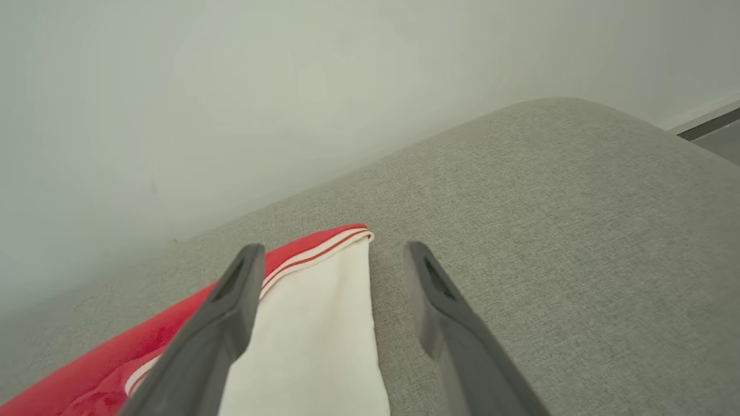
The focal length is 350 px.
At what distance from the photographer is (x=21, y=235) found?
1.322 ft

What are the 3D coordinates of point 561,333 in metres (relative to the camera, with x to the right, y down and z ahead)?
(0.101, 0.066, 0.185)

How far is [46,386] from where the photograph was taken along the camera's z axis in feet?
0.56

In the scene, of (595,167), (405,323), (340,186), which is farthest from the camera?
(340,186)

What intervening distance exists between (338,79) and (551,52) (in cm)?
29.7

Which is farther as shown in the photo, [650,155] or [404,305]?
[650,155]

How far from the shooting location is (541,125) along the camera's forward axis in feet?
1.13

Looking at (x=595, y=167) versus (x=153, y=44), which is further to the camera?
(x=153, y=44)

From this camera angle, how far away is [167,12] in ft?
1.14

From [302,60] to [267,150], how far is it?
116 millimetres

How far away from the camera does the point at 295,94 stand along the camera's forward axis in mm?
430

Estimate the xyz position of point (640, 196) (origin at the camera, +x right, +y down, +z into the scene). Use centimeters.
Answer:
(18.5, -0.7, 25.0)

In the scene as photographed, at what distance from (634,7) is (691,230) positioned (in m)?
0.44

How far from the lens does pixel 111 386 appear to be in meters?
0.17

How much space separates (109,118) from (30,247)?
0.715 feet

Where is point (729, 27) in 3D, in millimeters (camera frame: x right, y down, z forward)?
(566, -284, 583)

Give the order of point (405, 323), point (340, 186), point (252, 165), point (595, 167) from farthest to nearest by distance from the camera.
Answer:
point (252, 165)
point (340, 186)
point (595, 167)
point (405, 323)

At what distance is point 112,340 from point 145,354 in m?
0.03

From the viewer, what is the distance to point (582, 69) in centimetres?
54.1

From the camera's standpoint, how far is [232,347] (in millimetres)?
80

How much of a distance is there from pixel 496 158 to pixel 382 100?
0.20 m

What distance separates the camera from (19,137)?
0.35m

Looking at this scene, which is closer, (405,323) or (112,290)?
(405,323)
